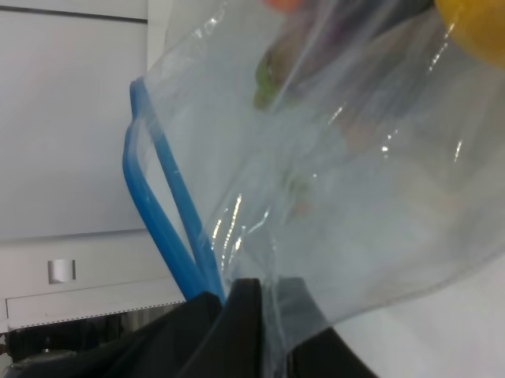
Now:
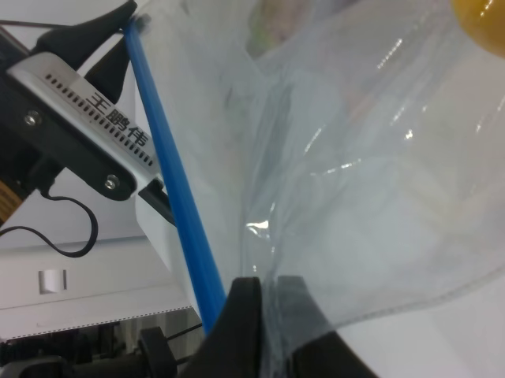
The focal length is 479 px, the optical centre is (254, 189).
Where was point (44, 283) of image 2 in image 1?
[53, 273]
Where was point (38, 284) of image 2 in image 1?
[47, 274]
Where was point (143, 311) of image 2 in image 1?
[151, 302]
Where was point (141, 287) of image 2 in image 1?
[150, 278]
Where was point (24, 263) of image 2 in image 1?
[34, 253]
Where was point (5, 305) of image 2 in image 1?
[14, 295]
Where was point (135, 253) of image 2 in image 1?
[144, 244]
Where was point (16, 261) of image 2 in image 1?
[26, 251]
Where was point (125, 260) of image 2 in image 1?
[134, 251]
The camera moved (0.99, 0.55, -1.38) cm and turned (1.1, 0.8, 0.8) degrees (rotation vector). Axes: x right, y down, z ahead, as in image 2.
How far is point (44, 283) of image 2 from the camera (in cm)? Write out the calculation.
In image 1: (53, 273)
Lens distortion: small
Without the rotation = (53, 273) rotated by (-1.1, -0.8, -0.8) degrees = (46, 286)
Parallax in y = 286 - 283 = 3 px, too small to triangulate
Depth ~ 140.1 cm
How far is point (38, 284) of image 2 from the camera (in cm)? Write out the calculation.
In image 1: (47, 274)
Lens distortion: small
Without the rotation = (47, 274) rotated by (-1.1, -0.8, -0.8) degrees = (40, 287)
Parallax in y = 287 - 284 = 3 px, too small to triangulate
Depth ~ 139.5 cm
